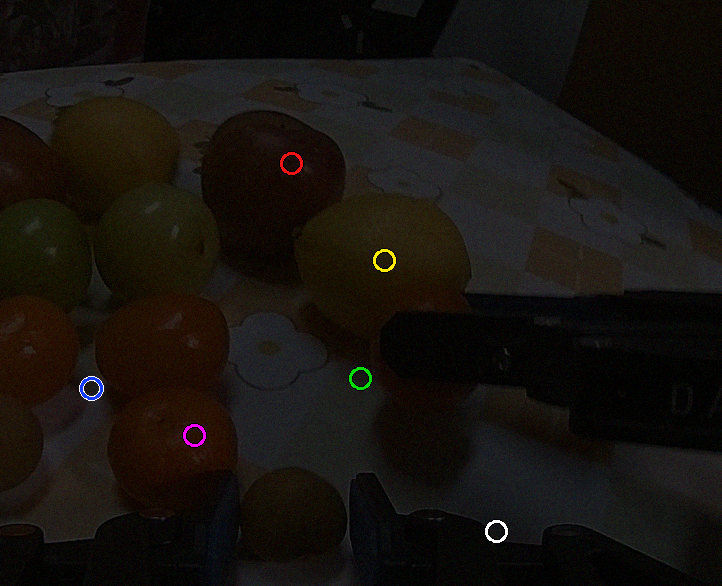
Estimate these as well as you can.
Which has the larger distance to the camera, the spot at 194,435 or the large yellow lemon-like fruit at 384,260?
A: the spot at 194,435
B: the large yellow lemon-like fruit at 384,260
B

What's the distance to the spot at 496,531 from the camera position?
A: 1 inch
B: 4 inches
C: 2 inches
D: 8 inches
D

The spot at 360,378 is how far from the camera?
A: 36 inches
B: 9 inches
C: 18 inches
B

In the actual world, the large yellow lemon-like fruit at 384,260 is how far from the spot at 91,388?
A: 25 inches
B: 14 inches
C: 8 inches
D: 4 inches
D

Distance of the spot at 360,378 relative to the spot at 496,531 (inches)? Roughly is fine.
3 inches.

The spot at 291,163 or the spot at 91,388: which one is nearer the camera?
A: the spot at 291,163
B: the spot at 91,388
B

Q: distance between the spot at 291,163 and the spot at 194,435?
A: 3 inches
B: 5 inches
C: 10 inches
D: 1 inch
B

